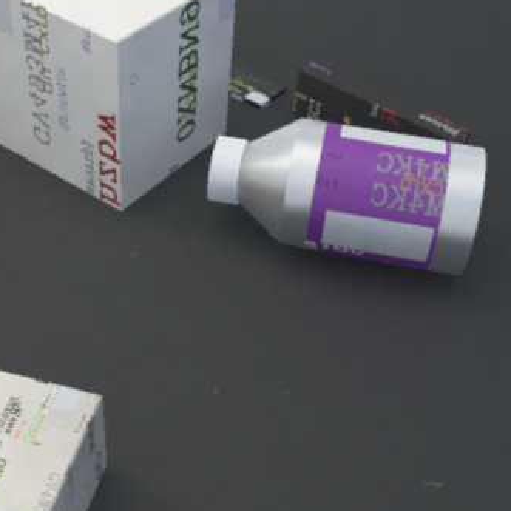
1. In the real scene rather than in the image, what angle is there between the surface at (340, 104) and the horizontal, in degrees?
90 degrees.
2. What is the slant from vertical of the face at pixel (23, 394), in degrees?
90 degrees.
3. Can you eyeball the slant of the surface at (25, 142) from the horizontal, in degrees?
90 degrees.
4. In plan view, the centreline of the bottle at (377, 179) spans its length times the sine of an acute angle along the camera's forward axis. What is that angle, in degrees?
10 degrees.
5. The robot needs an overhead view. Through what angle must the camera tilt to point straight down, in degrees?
47 degrees.
